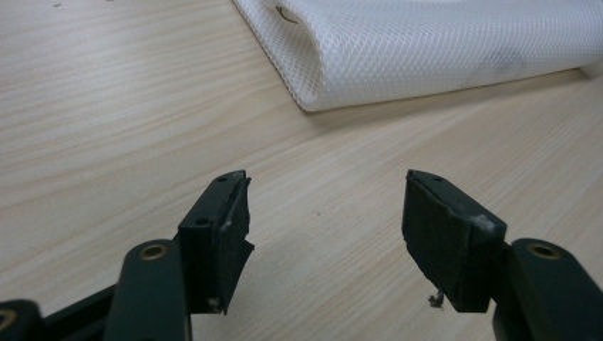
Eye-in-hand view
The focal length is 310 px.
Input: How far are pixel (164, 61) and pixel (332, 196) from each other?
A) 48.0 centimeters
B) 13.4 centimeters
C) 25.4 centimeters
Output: B)
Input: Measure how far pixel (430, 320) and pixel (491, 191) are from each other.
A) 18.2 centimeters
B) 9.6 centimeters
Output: B)
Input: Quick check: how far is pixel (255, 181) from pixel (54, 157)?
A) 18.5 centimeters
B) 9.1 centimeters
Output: B)
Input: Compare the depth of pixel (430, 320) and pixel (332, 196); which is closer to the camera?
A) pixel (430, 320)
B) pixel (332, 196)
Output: A)
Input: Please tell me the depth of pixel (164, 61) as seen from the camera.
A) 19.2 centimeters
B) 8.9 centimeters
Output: A)
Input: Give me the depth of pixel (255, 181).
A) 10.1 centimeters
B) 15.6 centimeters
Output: B)
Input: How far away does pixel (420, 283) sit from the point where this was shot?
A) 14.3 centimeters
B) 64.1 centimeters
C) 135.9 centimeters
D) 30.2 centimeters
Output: A)
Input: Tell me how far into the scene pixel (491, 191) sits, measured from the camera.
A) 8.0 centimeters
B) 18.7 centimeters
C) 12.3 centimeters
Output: B)
